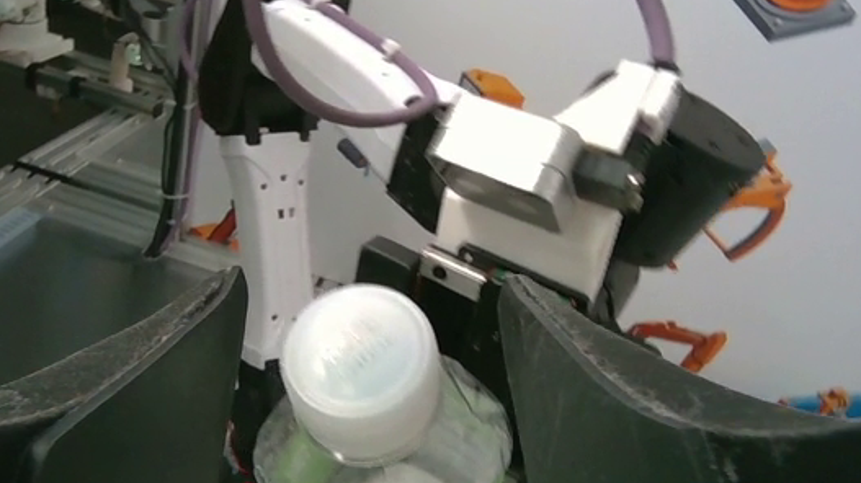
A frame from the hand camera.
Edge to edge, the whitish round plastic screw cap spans 0.032m.
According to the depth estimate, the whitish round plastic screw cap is 0.129m from the camera.
